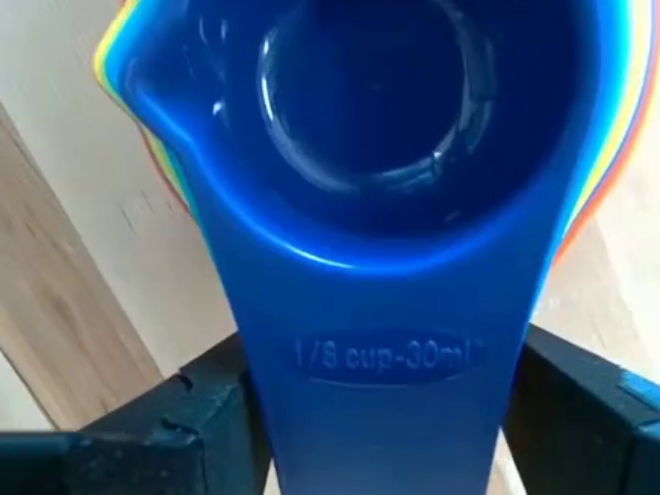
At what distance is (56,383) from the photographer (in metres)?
0.158

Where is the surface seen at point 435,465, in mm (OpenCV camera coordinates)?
(18, 37, 83)

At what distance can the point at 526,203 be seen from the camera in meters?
0.064

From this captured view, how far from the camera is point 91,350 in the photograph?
0.154 meters

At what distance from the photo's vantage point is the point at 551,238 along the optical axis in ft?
0.215

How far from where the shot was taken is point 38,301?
0.499 feet

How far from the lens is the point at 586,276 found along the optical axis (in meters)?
0.135

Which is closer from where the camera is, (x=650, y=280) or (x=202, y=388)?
(x=202, y=388)

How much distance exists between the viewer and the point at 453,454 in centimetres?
8.1

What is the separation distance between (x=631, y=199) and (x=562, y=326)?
40 millimetres

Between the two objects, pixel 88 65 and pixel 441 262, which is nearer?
pixel 441 262

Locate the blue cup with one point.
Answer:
(379, 108)

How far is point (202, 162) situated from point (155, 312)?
97mm

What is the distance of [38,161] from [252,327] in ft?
0.357

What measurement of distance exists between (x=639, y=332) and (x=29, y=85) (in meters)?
0.186

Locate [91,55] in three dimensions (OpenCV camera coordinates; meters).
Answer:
(-0.065, -0.052, 0.134)

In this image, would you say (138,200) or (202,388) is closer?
(202,388)

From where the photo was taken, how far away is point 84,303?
0.151m
